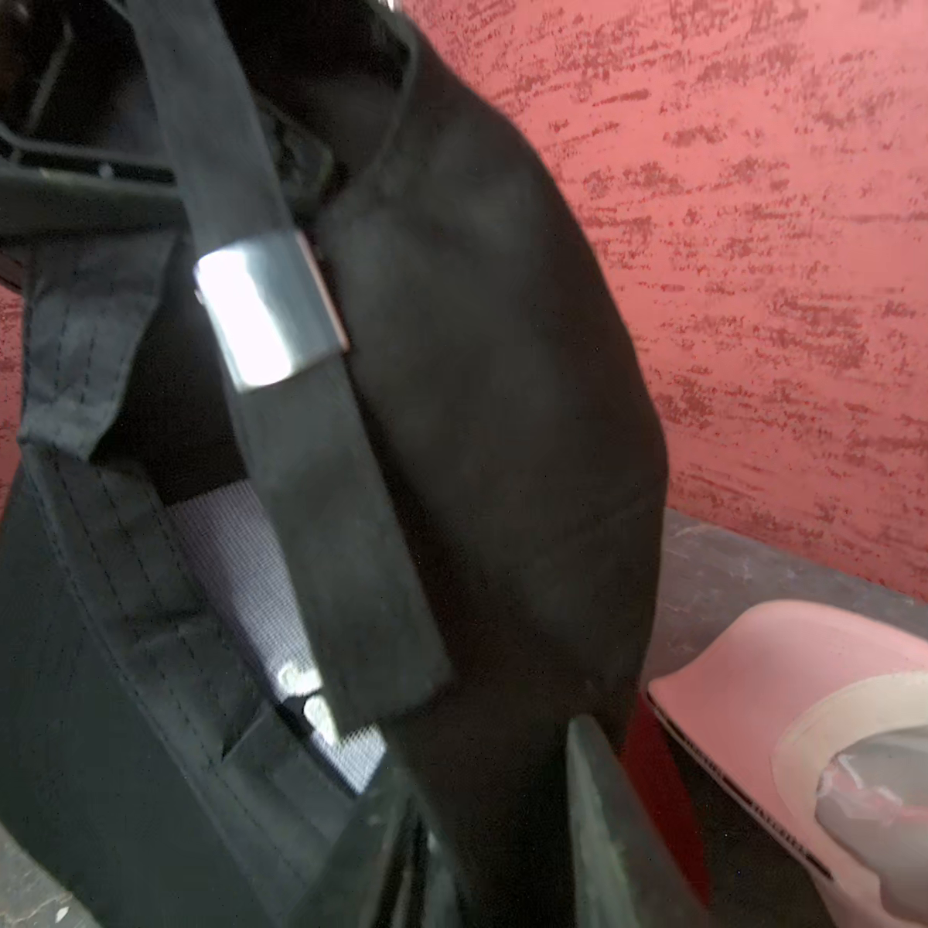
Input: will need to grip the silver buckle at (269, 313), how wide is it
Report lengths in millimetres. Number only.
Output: 17
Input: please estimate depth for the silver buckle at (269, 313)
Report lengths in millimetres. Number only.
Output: 81
